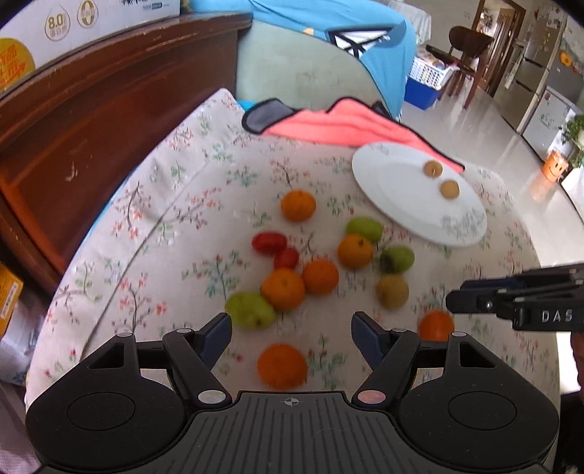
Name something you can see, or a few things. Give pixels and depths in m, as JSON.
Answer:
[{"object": "orange", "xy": [282, 365], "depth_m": 0.166}, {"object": "dark wooden cabinet", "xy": [91, 120], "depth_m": 0.171}, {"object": "white plate", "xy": [402, 190], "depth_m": 0.325}, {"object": "brown fruit", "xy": [392, 291], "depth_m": 0.213}, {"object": "pink cloth", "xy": [339, 124], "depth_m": 0.373}]

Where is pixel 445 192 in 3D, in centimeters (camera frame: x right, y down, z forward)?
(20.9, -8.2, 32.5)

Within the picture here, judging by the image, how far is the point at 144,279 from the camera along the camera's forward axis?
0.212 meters

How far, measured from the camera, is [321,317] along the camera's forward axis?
21.3 cm

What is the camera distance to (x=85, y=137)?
172mm

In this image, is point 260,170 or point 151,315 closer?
point 151,315

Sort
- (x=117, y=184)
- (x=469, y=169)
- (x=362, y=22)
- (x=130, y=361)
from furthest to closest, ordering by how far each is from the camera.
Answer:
(x=469, y=169)
(x=362, y=22)
(x=117, y=184)
(x=130, y=361)

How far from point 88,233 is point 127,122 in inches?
4.69

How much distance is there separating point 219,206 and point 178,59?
19.8 centimetres

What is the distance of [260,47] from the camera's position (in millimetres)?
390

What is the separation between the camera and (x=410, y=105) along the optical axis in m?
1.521

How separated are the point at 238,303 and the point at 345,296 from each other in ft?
0.301

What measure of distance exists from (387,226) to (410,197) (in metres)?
0.073

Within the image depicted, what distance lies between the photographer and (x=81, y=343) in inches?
6.29

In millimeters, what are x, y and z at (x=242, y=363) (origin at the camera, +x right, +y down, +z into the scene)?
(-36, 80, 183)

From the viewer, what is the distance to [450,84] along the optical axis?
2.030 meters

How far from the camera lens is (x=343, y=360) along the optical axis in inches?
7.61
